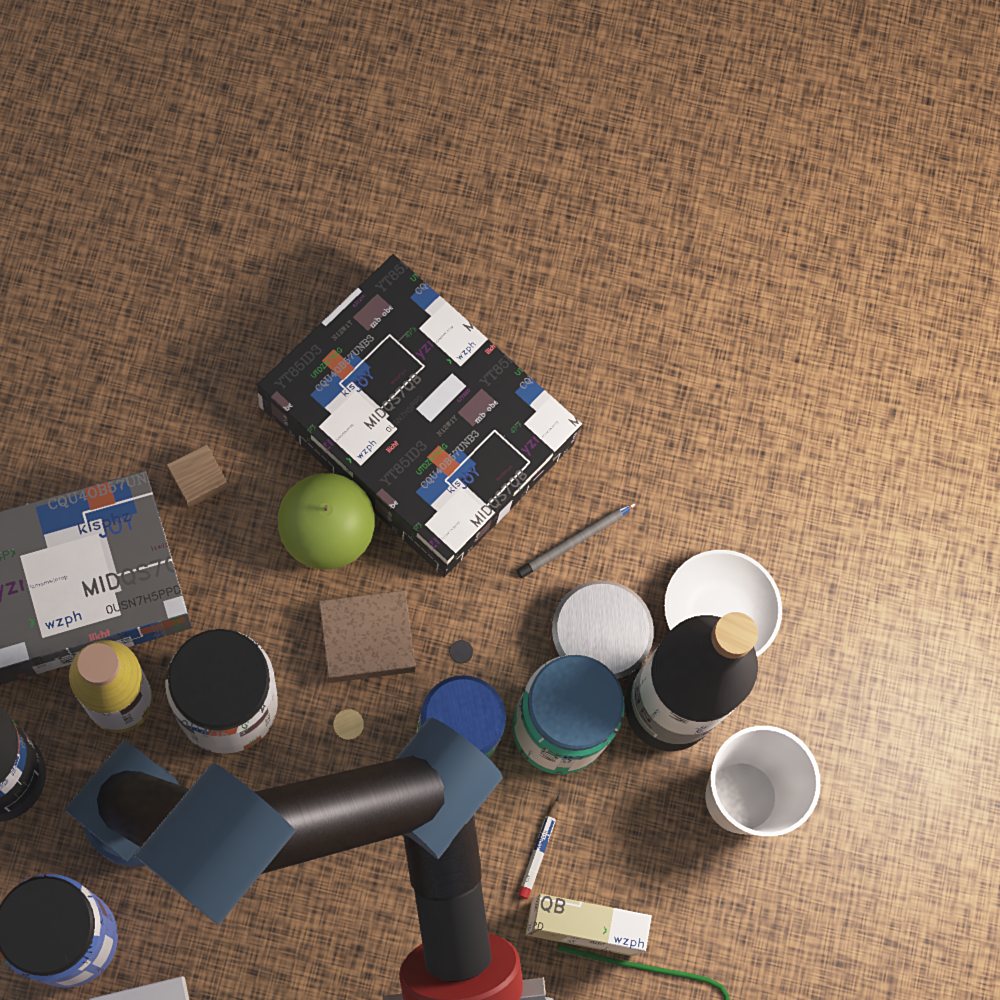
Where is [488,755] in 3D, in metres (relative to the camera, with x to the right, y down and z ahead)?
(-0.009, 0.201, 1.615)

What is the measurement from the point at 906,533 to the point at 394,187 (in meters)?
0.54

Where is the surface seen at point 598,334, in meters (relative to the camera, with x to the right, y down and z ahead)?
(0.087, -0.146, 1.811)

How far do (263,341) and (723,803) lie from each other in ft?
1.83

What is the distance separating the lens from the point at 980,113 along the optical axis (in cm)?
189.8

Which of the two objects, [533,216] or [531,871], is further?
[533,216]

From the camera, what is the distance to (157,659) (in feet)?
5.59

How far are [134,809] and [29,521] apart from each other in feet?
1.29

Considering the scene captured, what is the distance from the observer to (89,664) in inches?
60.62

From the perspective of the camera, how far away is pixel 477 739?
158.4 centimetres

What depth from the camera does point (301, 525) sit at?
167.4 cm

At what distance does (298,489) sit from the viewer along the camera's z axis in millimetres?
1688

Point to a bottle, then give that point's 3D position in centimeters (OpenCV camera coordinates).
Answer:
(111, 686), at (-29.5, 14.1, 156.0)

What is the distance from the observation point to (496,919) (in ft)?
5.47

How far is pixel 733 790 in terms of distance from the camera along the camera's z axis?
170.8 centimetres

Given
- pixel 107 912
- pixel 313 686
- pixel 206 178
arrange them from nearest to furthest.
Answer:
1. pixel 107 912
2. pixel 313 686
3. pixel 206 178

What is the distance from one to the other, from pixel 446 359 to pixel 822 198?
1.293ft

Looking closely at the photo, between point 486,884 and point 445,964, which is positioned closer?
point 445,964
